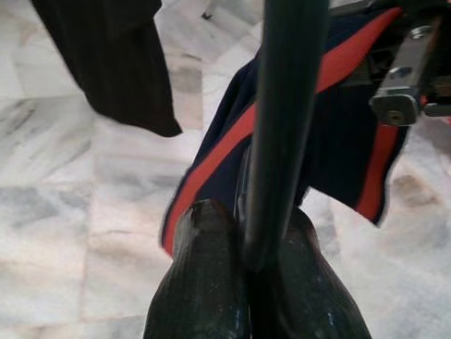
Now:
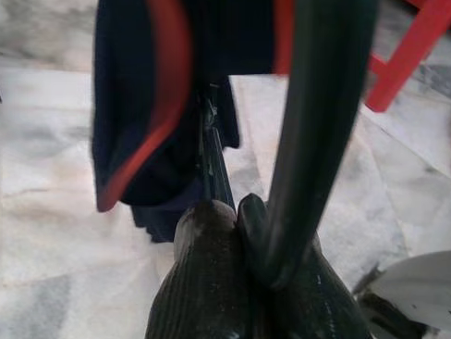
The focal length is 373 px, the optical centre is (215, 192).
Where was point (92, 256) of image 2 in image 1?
hidden
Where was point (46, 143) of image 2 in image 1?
[132, 188]
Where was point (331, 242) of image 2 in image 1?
[414, 313]
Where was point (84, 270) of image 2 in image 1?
hidden
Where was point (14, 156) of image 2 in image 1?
[104, 198]
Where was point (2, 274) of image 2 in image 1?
[83, 308]
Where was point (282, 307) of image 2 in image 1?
on the gripper
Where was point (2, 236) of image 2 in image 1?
[86, 272]
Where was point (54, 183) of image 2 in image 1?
[136, 227]
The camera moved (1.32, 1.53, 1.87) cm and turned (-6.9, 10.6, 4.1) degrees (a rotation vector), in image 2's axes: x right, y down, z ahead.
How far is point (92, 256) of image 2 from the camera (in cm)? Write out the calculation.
Same point in image 1: hidden, so can't triangulate
Depth by eye ≈ 76.1 cm
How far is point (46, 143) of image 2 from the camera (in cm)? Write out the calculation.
Same point in image 1: (132, 188)
Lens distortion: small
With the camera's turn undone = (132, 188) rotated by (6.9, -10.6, -4.1) degrees = (53, 150)
Shift in x = 53 − 46 = 7 px, too small to triangulate
Depth by eye ≈ 84.9 cm
